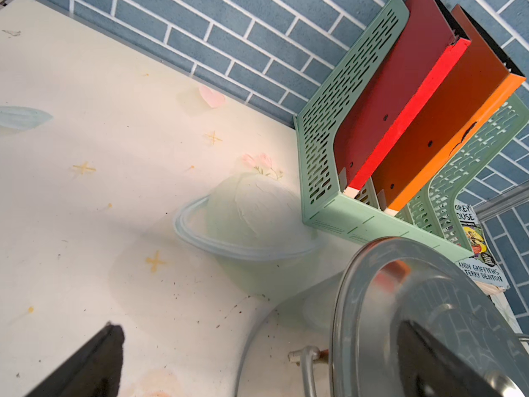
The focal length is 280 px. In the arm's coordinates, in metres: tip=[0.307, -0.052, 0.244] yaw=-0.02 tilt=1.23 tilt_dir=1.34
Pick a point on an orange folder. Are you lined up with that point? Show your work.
Orange folder: at (482, 80)
Where the gripper would land if lowered straight down: (124, 390)
Error right in the image ~ 0.261 m
Error up in the image ~ 0.257 m
Image right, in the arm's axes = (cos(yaw), sin(yaw)) = (cos(-0.02), sin(-0.02)) = (1.000, -0.020)
Image up, in the arm's axes = (-sin(yaw), cos(yaw)) = (0.020, 1.000)
Move = error right * image right + error up * image up = 0.261 * (1.000, -0.020) + 0.257 * (0.020, 1.000) = (0.266, 0.252) m
New position = tip + move = (0.307, -0.052) + (0.266, 0.252) = (0.573, 0.200) m
Length of the move = sqrt(0.266**2 + 0.252**2) = 0.366 m
Lined up (within 0.02 m)? 0.366 >= 0.02, so no
